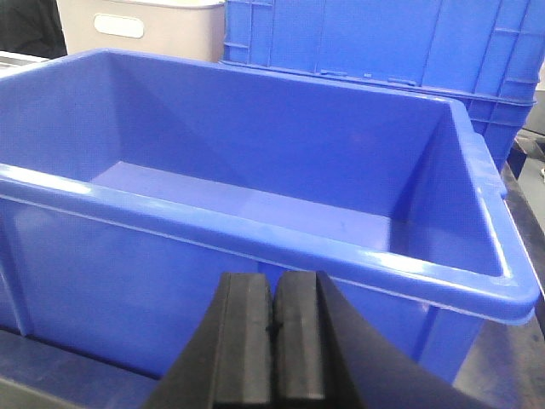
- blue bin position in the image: (256, 243)
